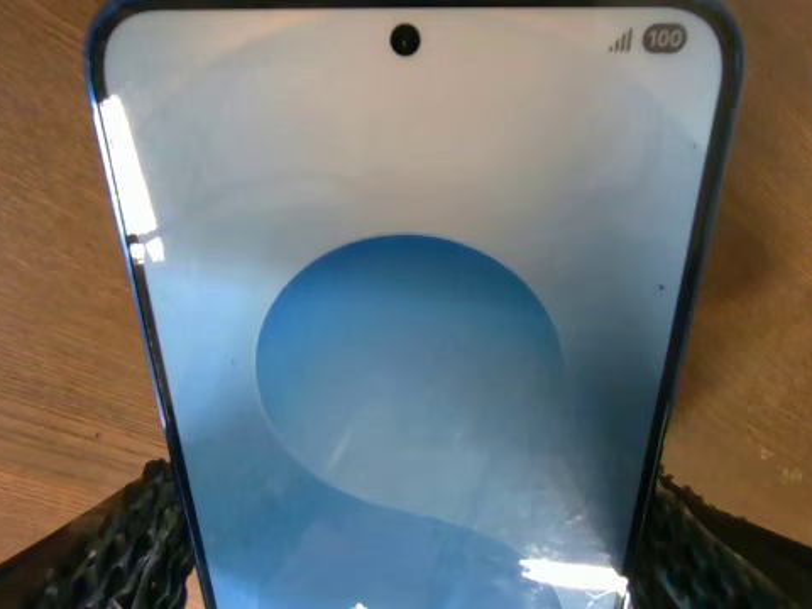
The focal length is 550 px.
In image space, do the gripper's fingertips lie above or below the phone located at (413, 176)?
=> below
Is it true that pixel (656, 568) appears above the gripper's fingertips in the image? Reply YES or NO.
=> NO
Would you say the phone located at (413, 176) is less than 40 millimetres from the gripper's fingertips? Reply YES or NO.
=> NO
